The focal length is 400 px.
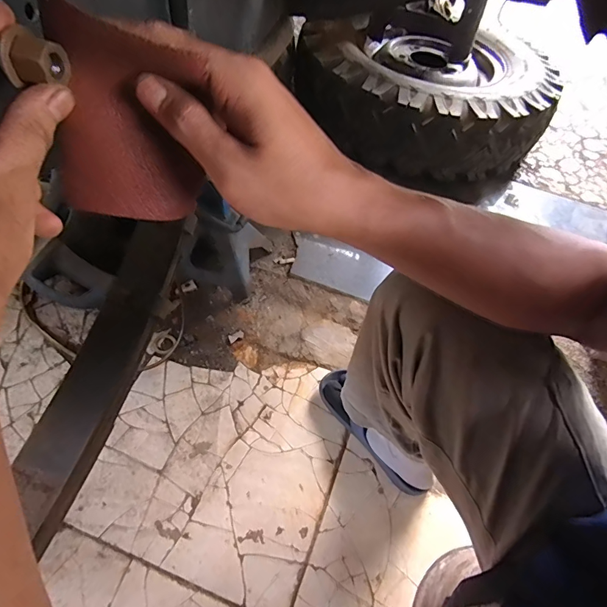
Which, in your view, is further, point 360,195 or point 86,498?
point 86,498

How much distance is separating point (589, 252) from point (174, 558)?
655 mm

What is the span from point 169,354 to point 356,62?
2.851 ft

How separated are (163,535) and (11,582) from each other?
552 millimetres

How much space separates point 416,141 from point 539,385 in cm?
86.0

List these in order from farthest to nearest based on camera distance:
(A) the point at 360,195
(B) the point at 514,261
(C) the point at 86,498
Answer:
1. (C) the point at 86,498
2. (B) the point at 514,261
3. (A) the point at 360,195

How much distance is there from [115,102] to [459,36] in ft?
4.332

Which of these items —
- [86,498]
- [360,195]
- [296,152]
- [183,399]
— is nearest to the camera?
[296,152]

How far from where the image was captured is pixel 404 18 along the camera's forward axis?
1243 mm

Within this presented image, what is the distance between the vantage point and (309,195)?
8.05 inches

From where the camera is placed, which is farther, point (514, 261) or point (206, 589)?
point (206, 589)

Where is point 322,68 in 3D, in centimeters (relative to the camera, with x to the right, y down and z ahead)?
(5.1, -61.1, 105.8)

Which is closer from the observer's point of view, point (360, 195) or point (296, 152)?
point (296, 152)

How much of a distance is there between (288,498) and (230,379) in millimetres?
243

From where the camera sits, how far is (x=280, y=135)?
7.41 inches

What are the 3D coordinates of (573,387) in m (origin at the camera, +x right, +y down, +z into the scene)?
(0.220, 0.068, 0.316)

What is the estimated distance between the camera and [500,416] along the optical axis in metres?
0.325

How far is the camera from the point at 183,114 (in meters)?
0.189

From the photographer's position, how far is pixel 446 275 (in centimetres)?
25.8

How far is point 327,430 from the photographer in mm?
716

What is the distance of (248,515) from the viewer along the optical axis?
24.83 inches

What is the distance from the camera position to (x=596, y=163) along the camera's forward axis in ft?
4.203

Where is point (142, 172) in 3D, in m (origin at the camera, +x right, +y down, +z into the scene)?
(-0.085, -0.069, 0.215)
